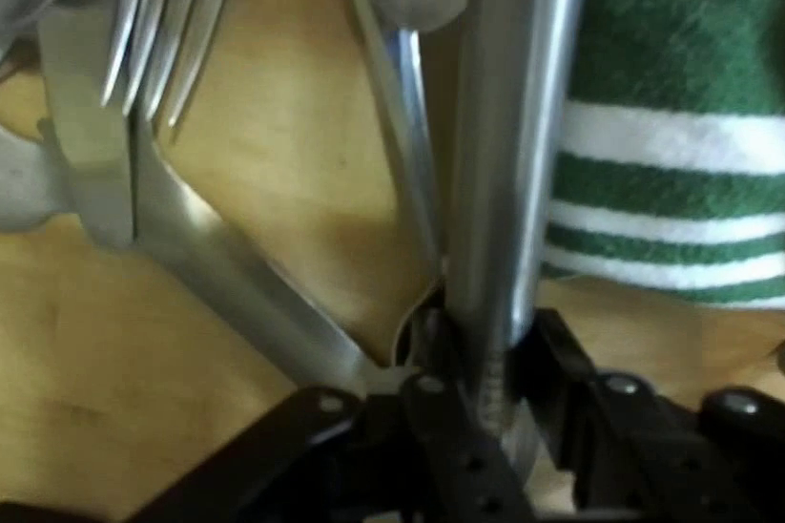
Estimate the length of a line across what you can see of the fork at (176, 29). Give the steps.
Physical size ≈ 2.4 cm
Edge pixels: (114, 20), (212, 35)
Size in the image = √((212 − 114)² + (35 − 20)²) = 99 px
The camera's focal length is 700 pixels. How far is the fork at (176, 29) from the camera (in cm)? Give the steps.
Distance from the camera = focal length × physical size / size in the image = 700 × 2.4 / 99 = 17.0 cm
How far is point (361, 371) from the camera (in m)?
0.214
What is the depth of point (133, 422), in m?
0.237
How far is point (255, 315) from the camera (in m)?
0.215
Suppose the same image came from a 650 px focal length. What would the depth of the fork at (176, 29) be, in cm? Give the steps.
Distance from the camera = focal length × physical size / size in the image = 650 × 2.4 / 99 = 15.8 cm
